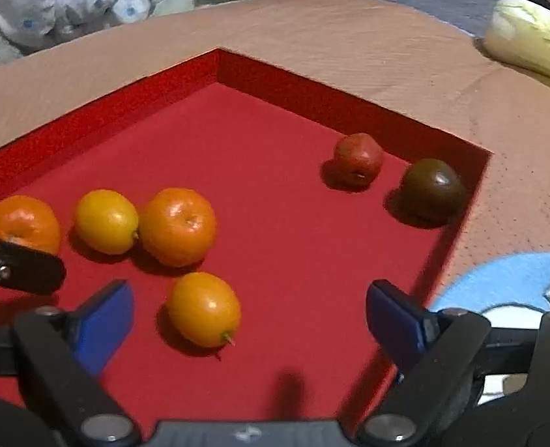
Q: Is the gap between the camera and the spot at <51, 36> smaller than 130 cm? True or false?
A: true
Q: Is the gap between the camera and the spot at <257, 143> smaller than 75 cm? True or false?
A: true
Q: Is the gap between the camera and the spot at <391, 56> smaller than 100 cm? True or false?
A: true
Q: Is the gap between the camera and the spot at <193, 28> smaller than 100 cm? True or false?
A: true
